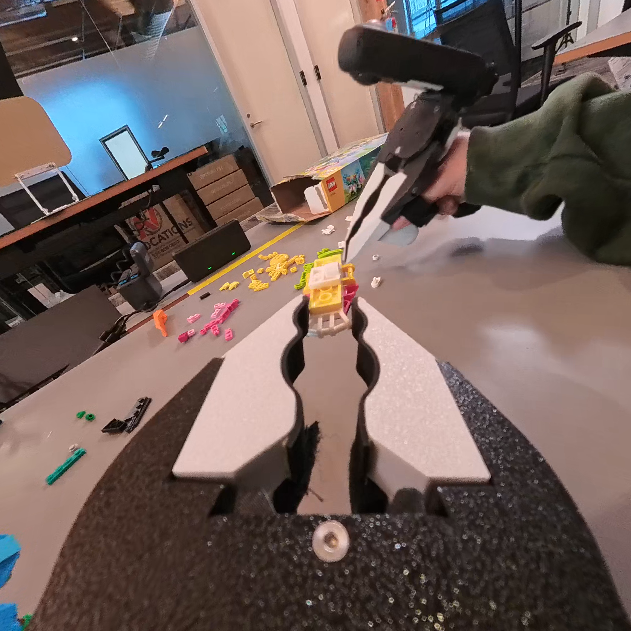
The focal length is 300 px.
Operator: Depth to point (x=49, y=215), please. Report lengths in m. Answer in a sentence.
Robot: That's 1.34 metres.
Operator: Which has more distance from the camera: point (x=106, y=207) or point (x=338, y=32)? Answer in a sentence.
Robot: It would be point (x=338, y=32).
Operator: Could you check which is nearer to the camera, point (x=384, y=561) or point (x=153, y=210)? Tell me briefly.
Robot: Closer: point (x=384, y=561)
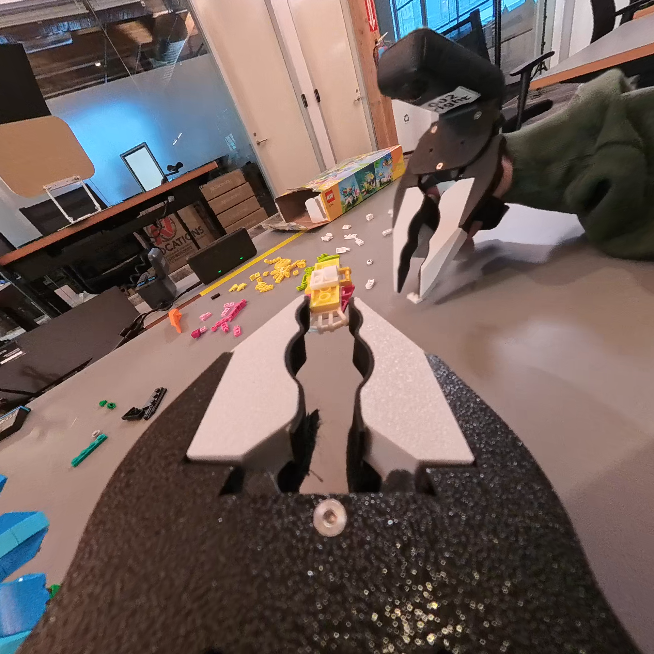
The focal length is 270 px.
Operator: Depth to point (x=260, y=209), please. Report lengths in m. Answer in a sentence.
Robot: That's 4.00 metres.
Operator: Which has more distance from the camera: point (x=71, y=114) or point (x=633, y=109)? Answer in a sentence.
Robot: It would be point (x=71, y=114).
Operator: Could you check which is nearer to the camera, point (x=165, y=103) or point (x=601, y=27)? Tell me briefly.
Robot: Closer: point (x=601, y=27)
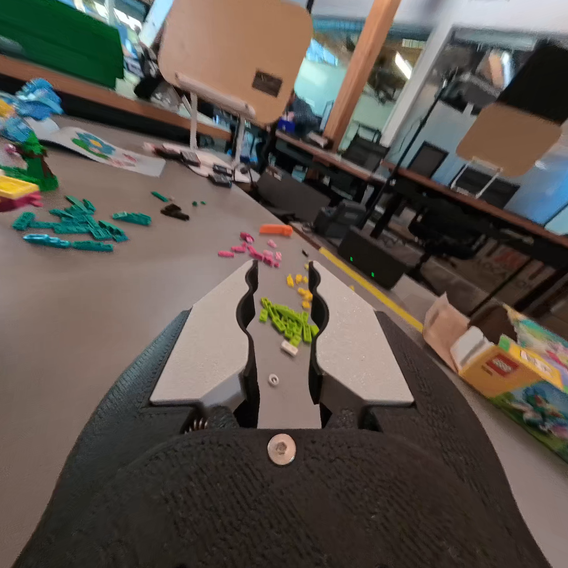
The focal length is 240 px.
Operator: Depth to point (x=316, y=88), please. Report lengths in m. Answer in a sentence.
Robot: That's 4.15 metres.
Operator: Which has more distance from the camera: point (x=445, y=226) or point (x=400, y=382)? Answer in a sentence.
Robot: It would be point (x=445, y=226).
Operator: Could you check which is nearer to the camera, point (x=458, y=151) or point (x=337, y=315)? Tell me briefly.
Robot: Closer: point (x=337, y=315)
